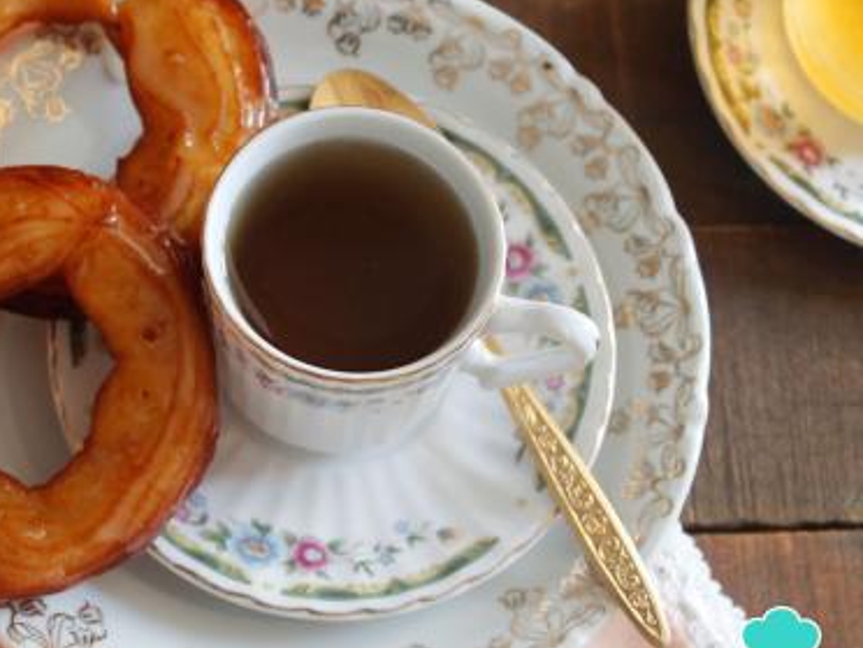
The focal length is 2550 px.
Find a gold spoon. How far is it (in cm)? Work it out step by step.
Position in the image: (537, 419)
Endpoints: (351, 70), (662, 646)
Span in pixels = √((662 − 351)² + (646 − 70)²) = 655 px
True span ≈ 14.4 cm
Depth = focal length × true span / span in pixels = 2550 × 14.4 / 655 = 56.1 cm
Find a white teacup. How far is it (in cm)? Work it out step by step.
Position in the image: (383, 391)
Endpoints: (202, 256), (578, 368)
Span in pixels = √((578 − 202)² + (368 − 256)²) = 392 px
True span ≈ 8.4 cm
Depth = focal length × true span / span in pixels = 2550 × 8.4 / 392 = 54.6 cm
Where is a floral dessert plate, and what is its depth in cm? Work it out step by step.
Position in the image: (395, 491)
Endpoints: (182, 574), (608, 314)
Span in pixels = √((608 − 182)² + (574 − 314)²) = 499 px
True span ≈ 11.2 cm
Depth = focal length × true span / span in pixels = 2550 × 11.2 / 499 = 57.2 cm
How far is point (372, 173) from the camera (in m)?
0.558
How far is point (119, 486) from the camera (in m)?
0.552
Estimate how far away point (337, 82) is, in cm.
60.4
